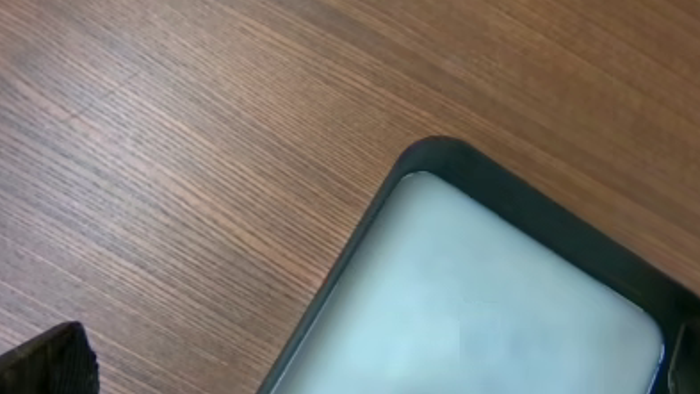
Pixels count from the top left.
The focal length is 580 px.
camera range to point (592, 57): 34.0 cm
camera range to point (465, 384): 28.8 cm
distance from camera to point (474, 305): 29.6 cm
true distance point (519, 193) to point (497, 328): 7.0 cm
point (350, 220) depth: 29.9 cm
